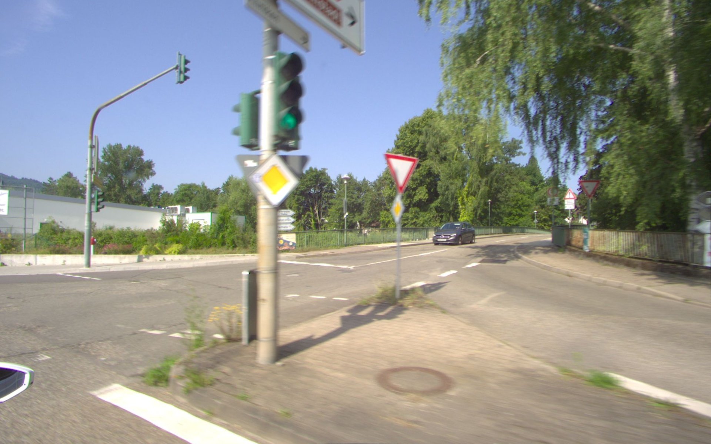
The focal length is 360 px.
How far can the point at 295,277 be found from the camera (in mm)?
11126

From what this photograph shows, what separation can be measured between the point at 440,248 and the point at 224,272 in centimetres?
1313

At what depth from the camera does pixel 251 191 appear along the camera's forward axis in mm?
71780

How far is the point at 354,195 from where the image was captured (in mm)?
59216

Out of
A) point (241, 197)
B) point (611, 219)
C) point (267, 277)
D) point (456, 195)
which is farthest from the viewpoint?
point (241, 197)

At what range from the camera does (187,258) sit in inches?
679

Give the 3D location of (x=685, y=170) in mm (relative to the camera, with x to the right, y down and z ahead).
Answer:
(8634, -1464, 9517)

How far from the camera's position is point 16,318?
6715 millimetres

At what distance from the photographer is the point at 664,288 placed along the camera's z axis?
8.18 meters

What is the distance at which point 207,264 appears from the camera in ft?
50.0

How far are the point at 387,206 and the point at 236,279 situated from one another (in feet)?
149

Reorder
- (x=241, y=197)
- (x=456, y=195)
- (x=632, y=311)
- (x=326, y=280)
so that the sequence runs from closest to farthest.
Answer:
1. (x=632, y=311)
2. (x=326, y=280)
3. (x=456, y=195)
4. (x=241, y=197)

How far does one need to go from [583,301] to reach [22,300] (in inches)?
489

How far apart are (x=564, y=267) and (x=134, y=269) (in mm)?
15773

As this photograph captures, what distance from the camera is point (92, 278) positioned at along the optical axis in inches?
465

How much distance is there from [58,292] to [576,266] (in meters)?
15.2

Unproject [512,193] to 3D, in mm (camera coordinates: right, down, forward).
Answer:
(19005, -4148, 44234)

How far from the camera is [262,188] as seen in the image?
12.4 feet

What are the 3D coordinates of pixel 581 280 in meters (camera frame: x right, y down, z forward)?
(6.19, 1.36, 9.95)

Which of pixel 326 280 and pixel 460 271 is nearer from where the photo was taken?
pixel 326 280

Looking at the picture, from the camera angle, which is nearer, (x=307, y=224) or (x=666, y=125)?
(x=666, y=125)

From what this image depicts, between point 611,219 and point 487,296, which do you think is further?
point 611,219

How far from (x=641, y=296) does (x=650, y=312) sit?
1575 mm
